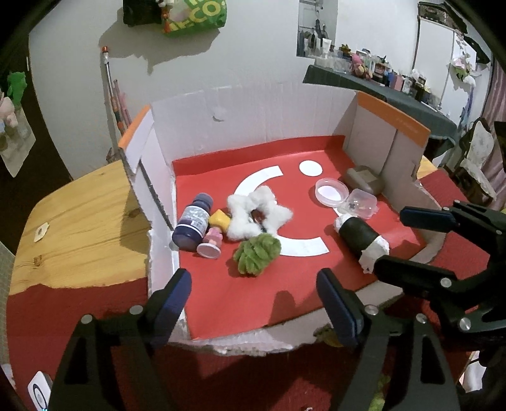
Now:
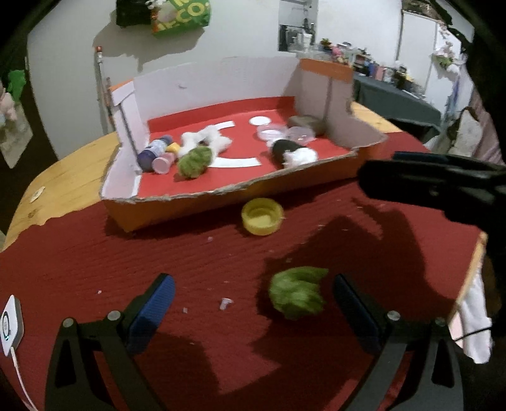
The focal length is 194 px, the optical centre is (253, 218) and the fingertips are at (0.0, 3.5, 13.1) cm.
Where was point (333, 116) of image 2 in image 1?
[394, 175]
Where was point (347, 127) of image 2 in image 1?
[408, 193]
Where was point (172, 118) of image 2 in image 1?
[205, 159]
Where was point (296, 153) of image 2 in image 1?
[372, 247]
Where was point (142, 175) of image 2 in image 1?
[180, 253]
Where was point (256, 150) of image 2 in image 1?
[319, 223]
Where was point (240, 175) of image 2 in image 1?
[310, 271]
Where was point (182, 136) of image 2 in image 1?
[228, 201]
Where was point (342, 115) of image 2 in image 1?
[406, 179]
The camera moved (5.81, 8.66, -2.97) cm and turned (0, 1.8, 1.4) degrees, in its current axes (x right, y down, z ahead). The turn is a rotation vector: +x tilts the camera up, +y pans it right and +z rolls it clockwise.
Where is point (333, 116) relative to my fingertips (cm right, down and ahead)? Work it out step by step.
In image 1: (394, 175)
Lens distortion: too large to triangulate
Depth by eye: about 23.4 cm
Right of the camera: about 11.6 cm
Down from the camera: about -14.8 cm
From the fingertips = (right, down, depth) - fingertips = (11.6, -14.8, 23.4) - (0.0, 3.5, 13.1) = (11.6, -18.3, 10.3) cm
Would the fingertips close on that exact spot? no
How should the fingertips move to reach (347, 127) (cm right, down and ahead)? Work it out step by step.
In image 1: (408, 193)
Lens distortion: too large to triangulate
Depth by eye: about 21.6 cm
Right of the camera: about 12.7 cm
Down from the camera: about -12.2 cm
From the fingertips = (right, down, depth) - fingertips = (12.7, -12.2, 21.6) - (0.0, 3.5, 13.1) = (12.7, -15.7, 8.5) cm
Would the fingertips close on that exact spot? no
